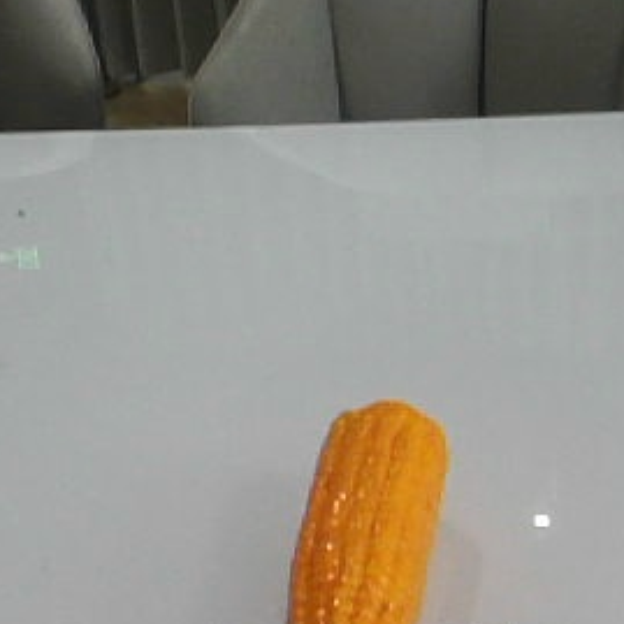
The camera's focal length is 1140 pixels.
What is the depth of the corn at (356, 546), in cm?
36.0
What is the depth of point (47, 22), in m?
1.062
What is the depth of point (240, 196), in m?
0.755
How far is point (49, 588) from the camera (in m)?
0.407
